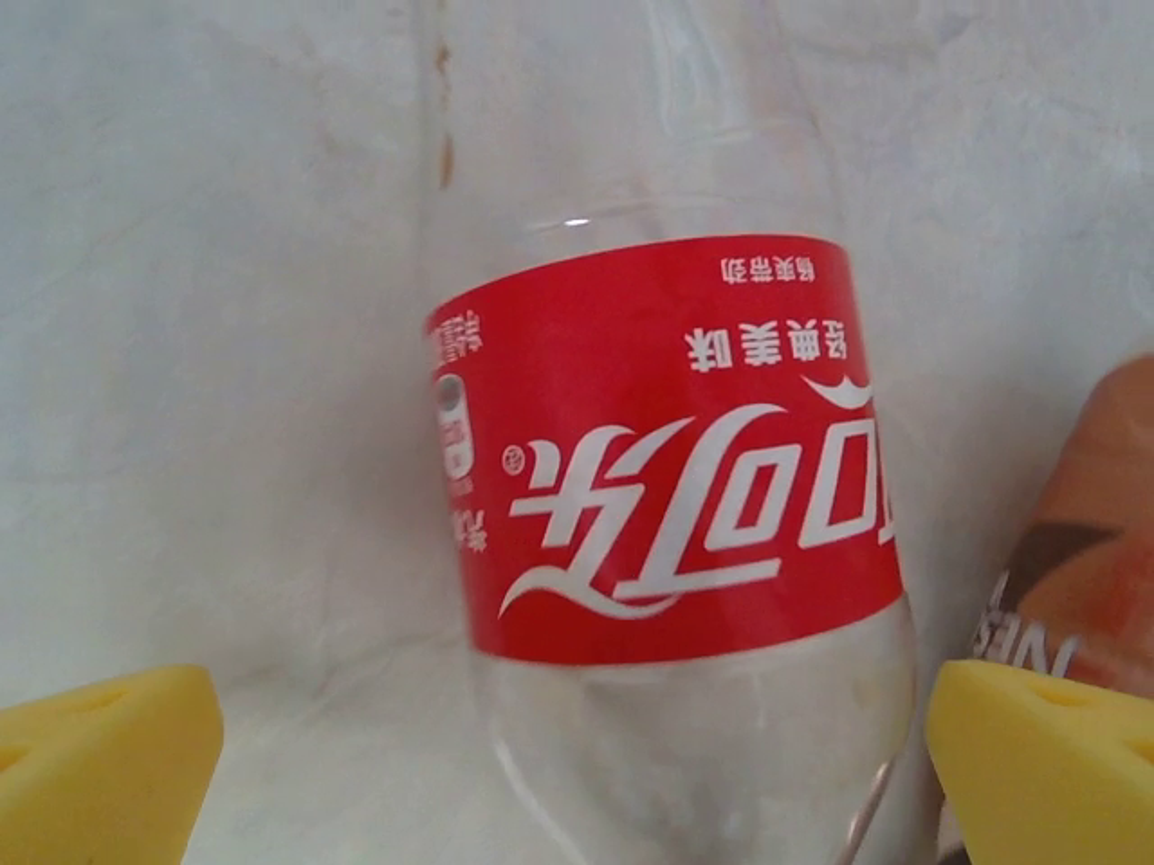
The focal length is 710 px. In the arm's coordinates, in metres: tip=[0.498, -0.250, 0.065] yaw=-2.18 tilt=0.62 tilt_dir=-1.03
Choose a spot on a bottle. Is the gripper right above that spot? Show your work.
Bottle: pixel (671, 521)
Spot straight below the gripper: (511, 648)
Error right in the image ~ 0.005 m
Error up in the image ~ 0.024 m
Image right, in the arm's axes = (cos(yaw), sin(yaw)) = (cos(-2.18), sin(-2.18)) = (-0.572, -0.820)
Image up, in the arm's axes = (-sin(yaw), cos(yaw)) = (0.820, -0.572)
Move = error right * image right + error up * image up = 0.005 * (-0.572, -0.820) + 0.024 * (0.820, -0.572) = (0.017, -0.018) m
Goal = tip + move = (0.498, -0.250) + (0.017, -0.018) = (0.515, -0.268) m
Distance to move = sqrt(0.017**2 + (-0.018)**2) = 0.025 m
Lined up (within 0.02 m)? 0.025 >= 0.02, so no
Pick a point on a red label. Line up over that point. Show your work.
Red label: pixel (662, 464)
Spot straight below the gripper: (511, 648)
Error right in the image ~ 0.004 m
Error up in the image ~ 0.031 m
Image right, in the arm's axes = (cos(yaw), sin(yaw)) = (cos(-2.18), sin(-2.18)) = (-0.572, -0.820)
Image up, in the arm's axes = (-sin(yaw), cos(yaw)) = (0.820, -0.572)
Move = error right * image right + error up * image up = 0.004 * (-0.572, -0.820) + 0.031 * (0.820, -0.572) = (0.023, -0.021) m
Goal = tip + move = (0.498, -0.250) + (0.023, -0.021) = (0.521, -0.271) m
Distance to move = sqrt(0.023**2 + (-0.021)**2) = 0.031 m
Lined up before moving (within 0.02 m)? 0.031 >= 0.02, so no
